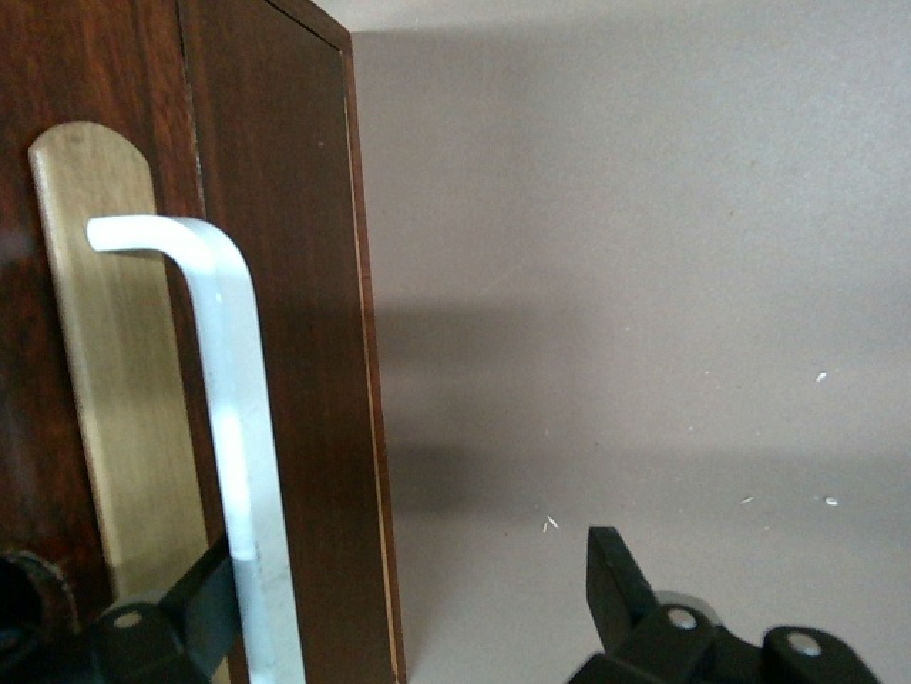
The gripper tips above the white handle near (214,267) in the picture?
no
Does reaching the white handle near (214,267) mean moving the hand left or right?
left
